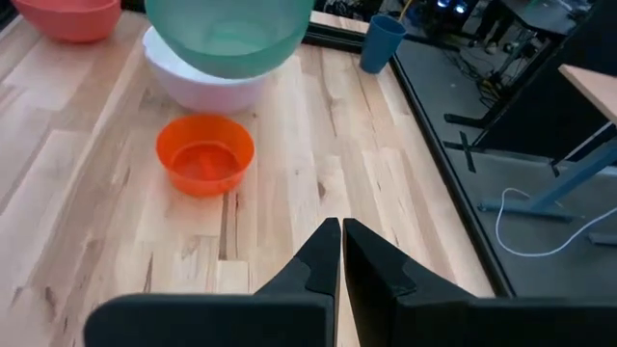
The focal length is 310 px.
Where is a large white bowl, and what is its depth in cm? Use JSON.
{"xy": [206, 93], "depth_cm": 41.0}
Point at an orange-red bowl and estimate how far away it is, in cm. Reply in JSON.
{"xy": [73, 20], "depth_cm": 46.4}
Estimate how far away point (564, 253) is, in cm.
189.4
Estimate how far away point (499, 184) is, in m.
2.180
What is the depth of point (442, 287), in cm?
6.0
